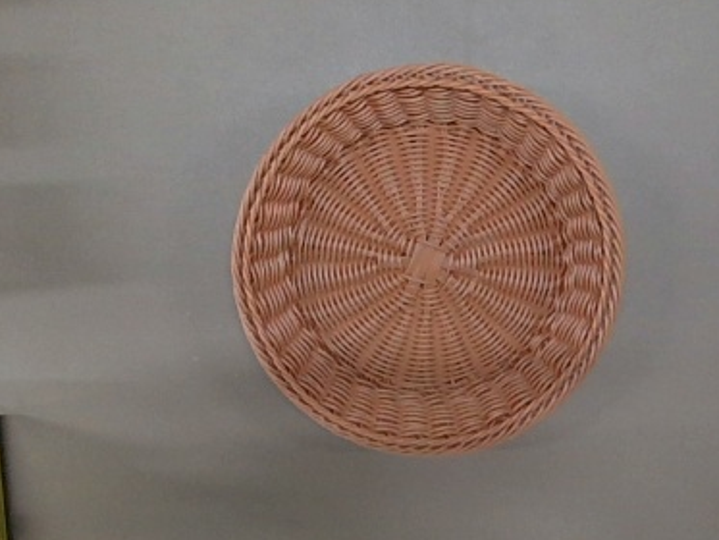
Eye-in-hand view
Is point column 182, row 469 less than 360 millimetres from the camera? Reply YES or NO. NO
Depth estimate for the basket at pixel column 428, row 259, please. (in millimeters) It's roughly 603 millimetres from the lens.
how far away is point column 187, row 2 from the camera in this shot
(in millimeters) I'd say 610 millimetres.
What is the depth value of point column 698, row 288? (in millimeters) Close to 603 millimetres.
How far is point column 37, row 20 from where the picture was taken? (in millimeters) 620 millimetres from the camera.
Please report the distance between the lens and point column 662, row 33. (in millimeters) Its depth is about 586 millimetres.
